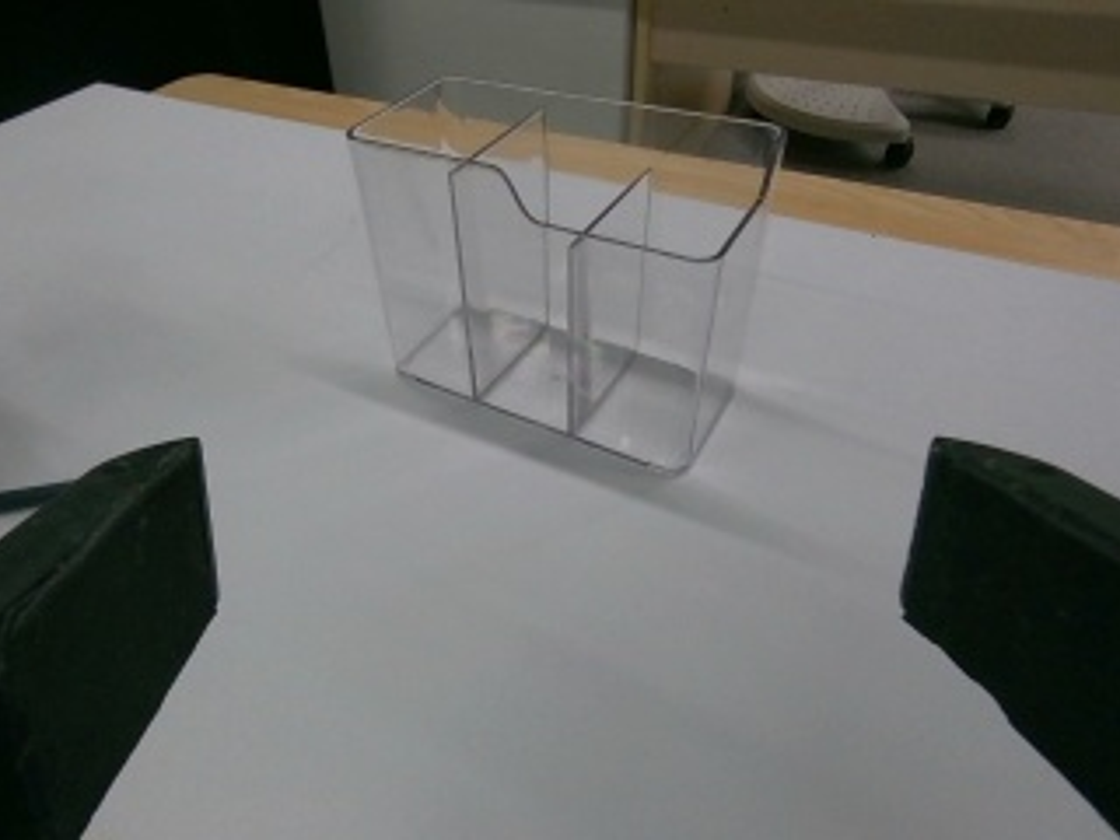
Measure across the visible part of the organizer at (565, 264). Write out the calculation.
Physical size ≈ 11.4 cm
Opposite edges: (512, 414), (574, 94)
Size in pixels = √((574 − 512)² + (414 − 94)²) = 326 px
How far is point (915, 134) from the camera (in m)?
1.701
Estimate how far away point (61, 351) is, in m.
0.343
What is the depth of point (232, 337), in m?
0.341
